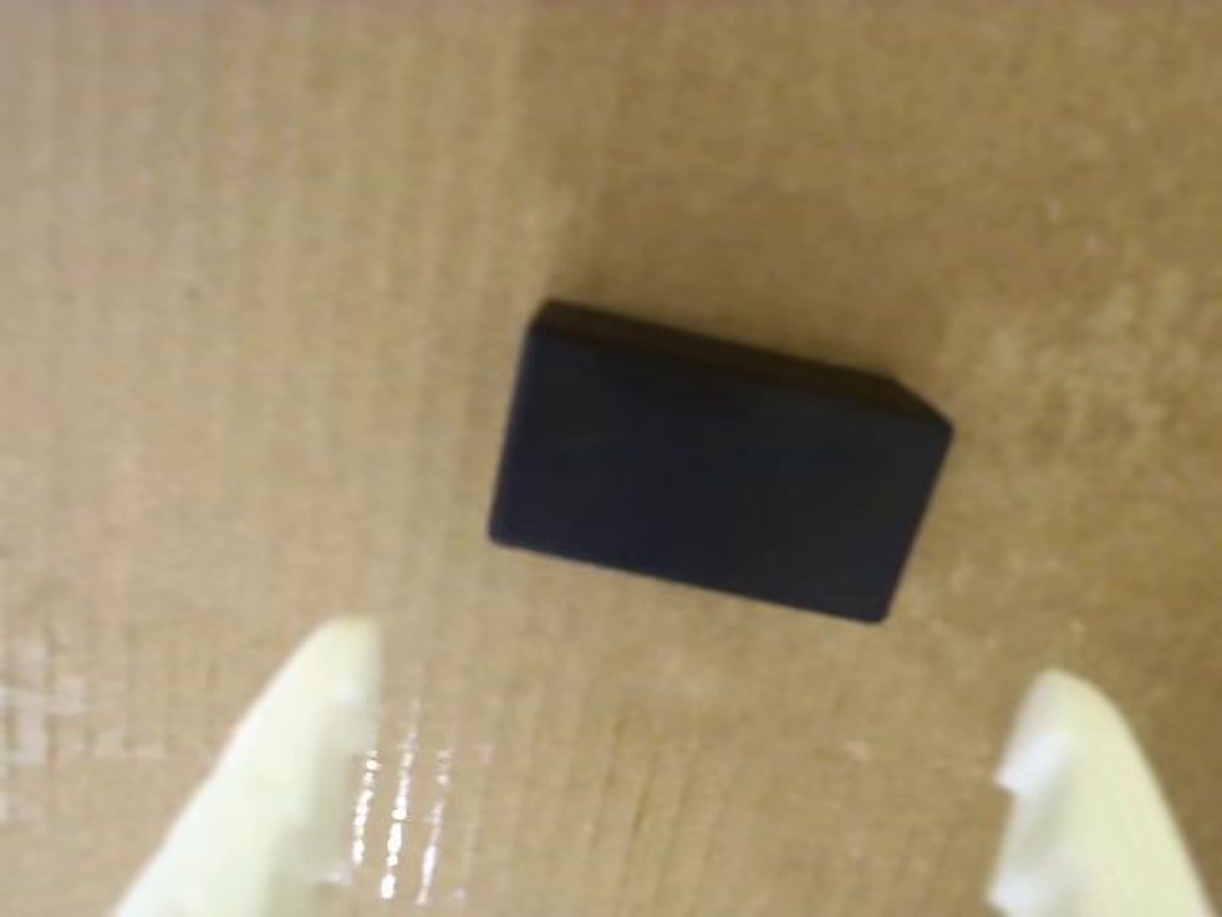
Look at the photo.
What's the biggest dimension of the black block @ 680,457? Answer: approx. 3.6 cm
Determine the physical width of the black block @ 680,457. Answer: approx. 2.1 cm
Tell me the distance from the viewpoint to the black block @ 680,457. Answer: approx. 13.7 cm
